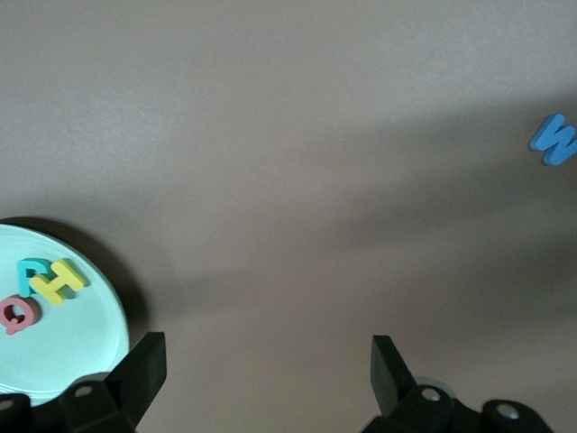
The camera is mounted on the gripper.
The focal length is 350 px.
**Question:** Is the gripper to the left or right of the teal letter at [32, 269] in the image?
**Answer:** Right

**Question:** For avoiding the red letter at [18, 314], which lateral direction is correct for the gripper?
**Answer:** Right

